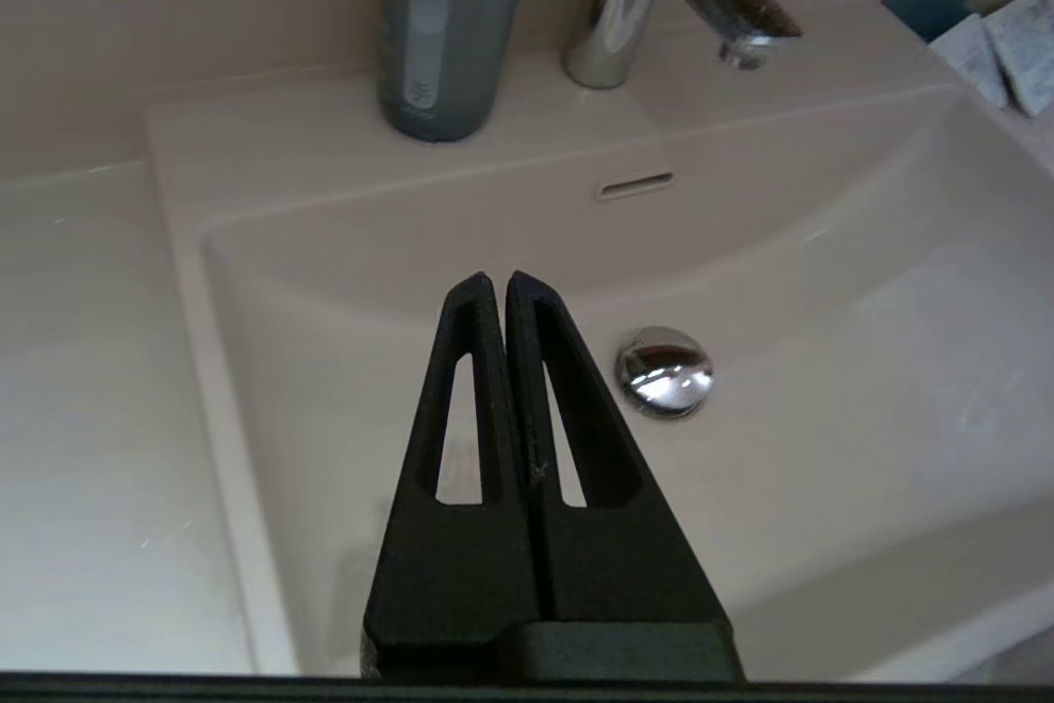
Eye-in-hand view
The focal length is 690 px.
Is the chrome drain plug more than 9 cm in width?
No
